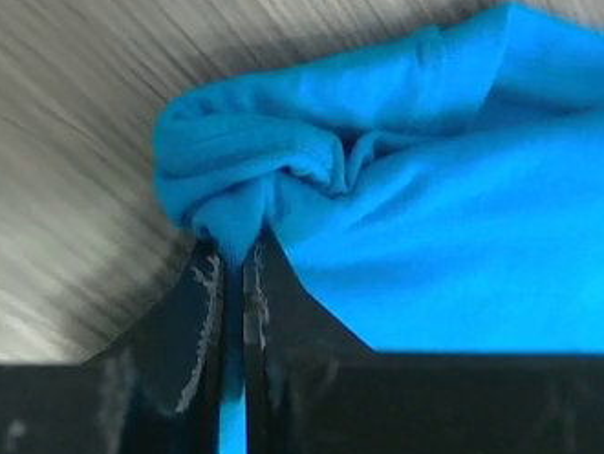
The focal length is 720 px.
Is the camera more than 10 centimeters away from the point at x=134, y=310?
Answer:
yep
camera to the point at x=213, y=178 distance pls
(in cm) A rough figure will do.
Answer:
The camera is 15 centimeters from the point at x=213, y=178.
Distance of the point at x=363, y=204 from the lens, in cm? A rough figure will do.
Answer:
16 centimeters from the camera.
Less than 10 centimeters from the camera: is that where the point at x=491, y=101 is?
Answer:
nope
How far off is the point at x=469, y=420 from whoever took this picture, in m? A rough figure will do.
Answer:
Maybe 0.03 meters.
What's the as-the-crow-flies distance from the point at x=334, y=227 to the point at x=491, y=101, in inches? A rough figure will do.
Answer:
2 inches or so.
